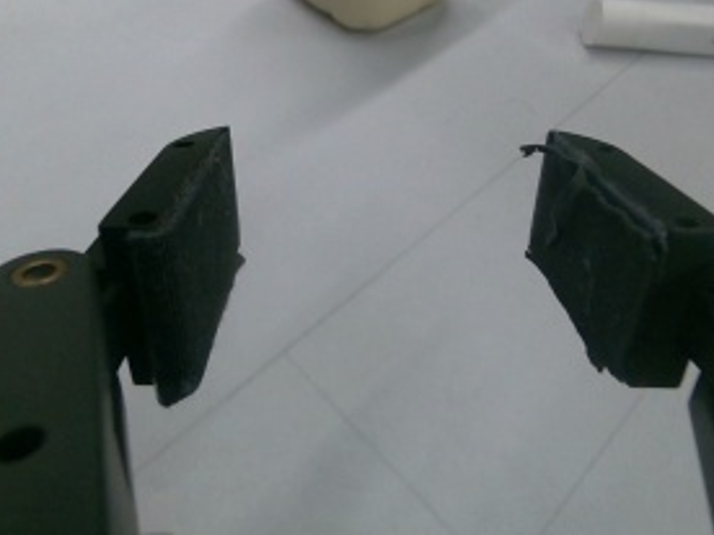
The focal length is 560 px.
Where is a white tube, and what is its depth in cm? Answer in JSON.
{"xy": [666, 27], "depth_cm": 28.1}
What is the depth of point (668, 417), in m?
0.182
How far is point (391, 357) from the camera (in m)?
0.190
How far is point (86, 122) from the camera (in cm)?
25.0
